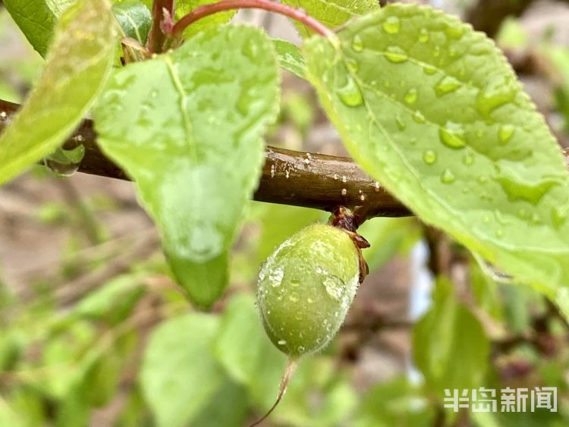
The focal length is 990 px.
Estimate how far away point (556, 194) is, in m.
0.140
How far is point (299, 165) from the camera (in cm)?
15.8
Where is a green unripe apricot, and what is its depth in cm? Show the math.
Position in the image: (309, 289)
Edge pixels: (284, 353), (331, 227)
Apparent size = √((331 − 284)² + (353 − 227)²) = 134 px
Physical size ≈ 2.0 cm
Depth = focal length × physical size ÷ apparent size = 990 × 2.0 ÷ 134 = 14.8 cm
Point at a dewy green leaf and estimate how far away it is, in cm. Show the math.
Position in the image: (193, 142)
Edge pixels: (187, 292), (205, 30)
Apparent size = √((205 − 187)² + (292 − 30)²) = 263 px
Physical size ≈ 3.3 cm
Depth = focal length × physical size ÷ apparent size = 990 × 3.3 ÷ 263 = 12.4 cm
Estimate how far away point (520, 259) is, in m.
0.133
